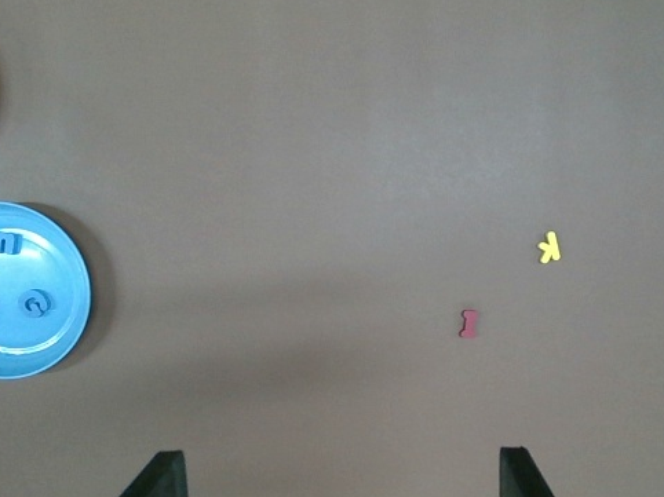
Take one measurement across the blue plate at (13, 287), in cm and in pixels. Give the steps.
Real size ~ 19.5 cm
Edge pixels: (13, 204), (13, 377)
Apparent size = 377 - 204 = 173 px
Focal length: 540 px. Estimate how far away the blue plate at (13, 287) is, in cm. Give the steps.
Depth = focal length * real size / apparent size = 540 * 19.5 / 173 = 60.9 cm
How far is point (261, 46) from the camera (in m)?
0.589
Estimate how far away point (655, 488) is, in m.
0.643
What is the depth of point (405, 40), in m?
0.591
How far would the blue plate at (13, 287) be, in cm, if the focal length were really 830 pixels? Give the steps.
Depth = focal length * real size / apparent size = 830 * 19.5 / 173 = 93.6 cm
